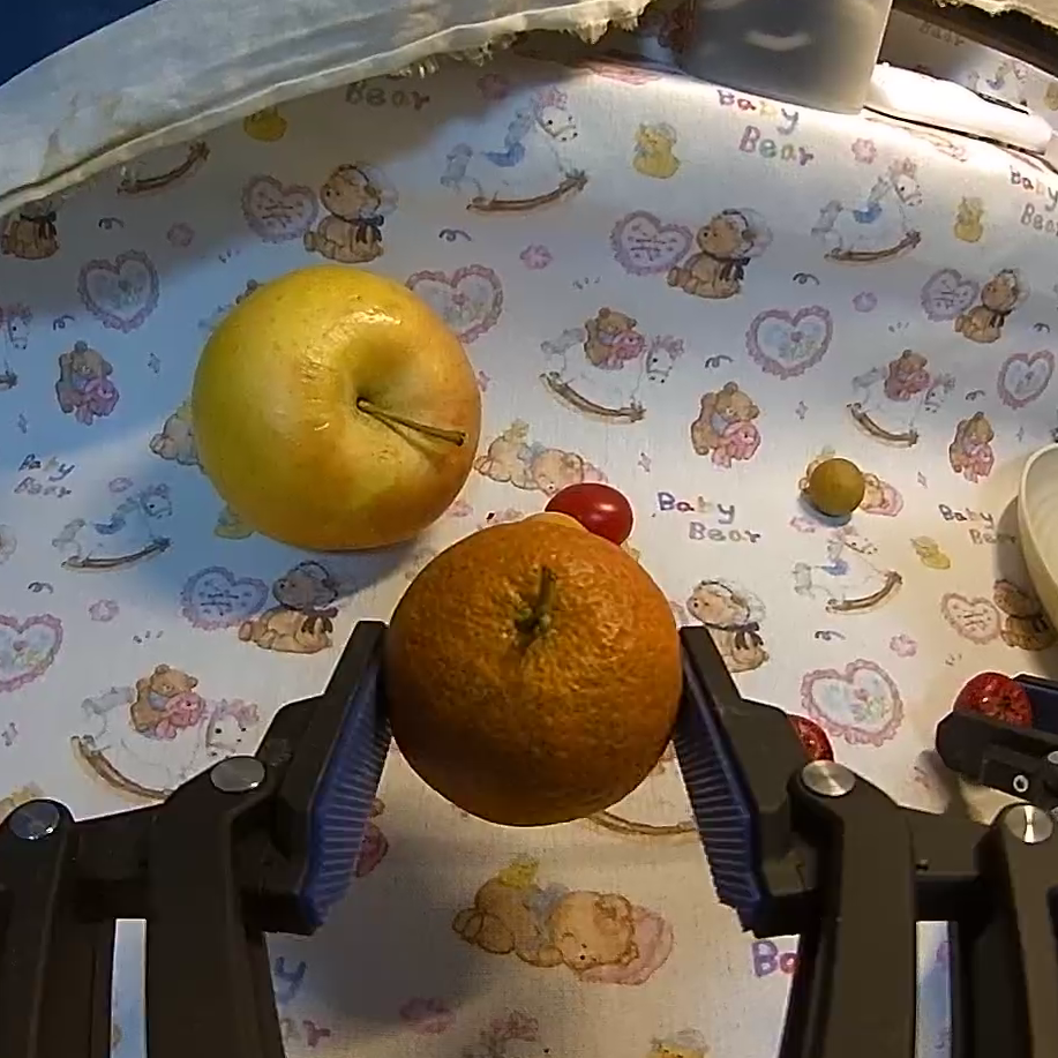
Which way should a wrist camera swing, left or right, to re-center its view from the yellow apple to the orange at 535,669?
Answer:
Right.
Would the claim 'the yellow apple sits to the left of the orange at 535,669 from the camera's view' be accurate?
Answer:
Yes.
